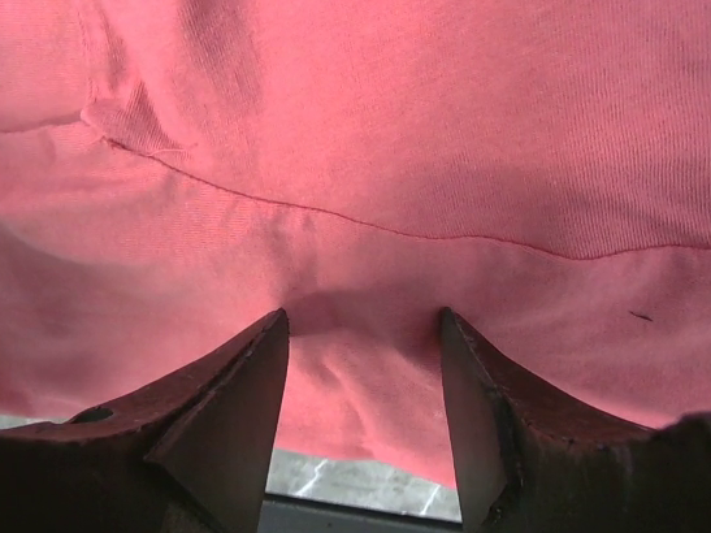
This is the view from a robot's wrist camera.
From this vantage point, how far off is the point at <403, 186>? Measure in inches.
The scene depth at the point at <403, 186> is 5.1 inches.

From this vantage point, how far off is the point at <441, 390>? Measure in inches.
The scene depth at the point at <441, 390> is 6.1 inches.

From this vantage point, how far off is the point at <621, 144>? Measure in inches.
The scene depth at the point at <621, 144> is 4.2 inches.

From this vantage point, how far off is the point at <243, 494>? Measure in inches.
The scene depth at the point at <243, 494> is 4.1 inches.

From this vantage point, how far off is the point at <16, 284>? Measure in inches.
The scene depth at the point at <16, 284> is 7.5 inches.

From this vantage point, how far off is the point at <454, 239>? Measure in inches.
The scene depth at the point at <454, 239> is 5.1 inches.

